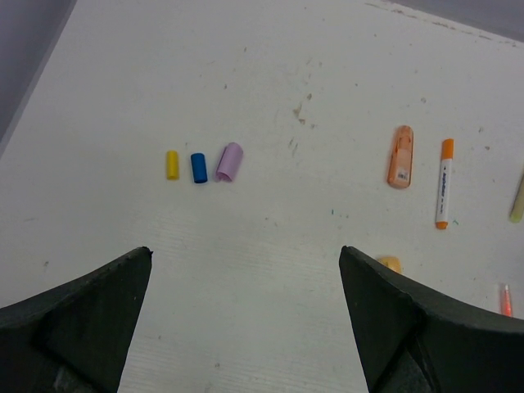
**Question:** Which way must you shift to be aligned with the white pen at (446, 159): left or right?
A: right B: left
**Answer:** A

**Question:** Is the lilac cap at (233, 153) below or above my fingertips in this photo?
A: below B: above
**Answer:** B

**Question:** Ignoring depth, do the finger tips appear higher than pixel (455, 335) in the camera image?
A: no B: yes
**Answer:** B

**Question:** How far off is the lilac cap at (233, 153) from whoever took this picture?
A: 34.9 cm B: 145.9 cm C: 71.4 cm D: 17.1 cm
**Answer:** A

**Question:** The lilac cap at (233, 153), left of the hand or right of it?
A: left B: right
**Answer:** A

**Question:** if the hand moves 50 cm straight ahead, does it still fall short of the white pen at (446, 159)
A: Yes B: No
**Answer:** B

